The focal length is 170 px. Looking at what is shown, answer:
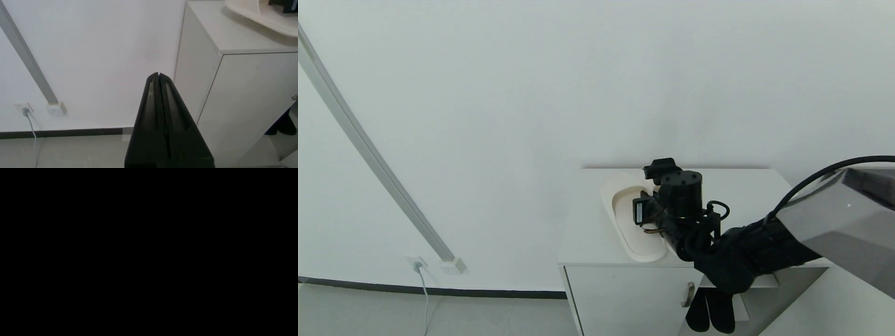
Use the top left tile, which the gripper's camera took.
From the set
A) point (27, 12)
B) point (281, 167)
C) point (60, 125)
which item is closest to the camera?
point (27, 12)

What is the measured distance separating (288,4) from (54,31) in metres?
0.690

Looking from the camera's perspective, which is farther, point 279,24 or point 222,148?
point 222,148

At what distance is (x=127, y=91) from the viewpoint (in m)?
0.848

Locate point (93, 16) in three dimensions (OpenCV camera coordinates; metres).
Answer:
(-0.194, -0.237, 0.583)

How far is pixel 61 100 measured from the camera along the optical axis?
2.830 feet

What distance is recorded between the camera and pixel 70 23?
1.948ft

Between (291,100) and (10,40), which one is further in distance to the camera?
(10,40)

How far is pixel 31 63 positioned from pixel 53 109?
0.947ft

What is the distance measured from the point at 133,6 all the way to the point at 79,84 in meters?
0.451

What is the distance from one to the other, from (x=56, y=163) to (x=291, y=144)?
49.97 inches

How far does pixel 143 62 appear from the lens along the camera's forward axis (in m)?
0.728

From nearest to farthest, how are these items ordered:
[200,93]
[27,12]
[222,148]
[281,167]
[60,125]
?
[200,93] < [27,12] < [222,148] < [281,167] < [60,125]

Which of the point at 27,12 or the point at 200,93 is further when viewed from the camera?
the point at 27,12

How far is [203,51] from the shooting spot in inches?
16.56

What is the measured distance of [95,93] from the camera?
2.766 feet

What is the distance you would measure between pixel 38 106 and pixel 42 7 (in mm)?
552

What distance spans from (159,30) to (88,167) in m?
0.841

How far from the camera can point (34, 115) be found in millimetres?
938

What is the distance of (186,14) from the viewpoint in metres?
0.561

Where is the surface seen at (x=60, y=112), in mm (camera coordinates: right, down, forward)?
(-479, 152, 889)

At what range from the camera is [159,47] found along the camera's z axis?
68.2cm

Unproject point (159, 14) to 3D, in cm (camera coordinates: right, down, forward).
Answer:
(3.7, -24.6, 59.3)
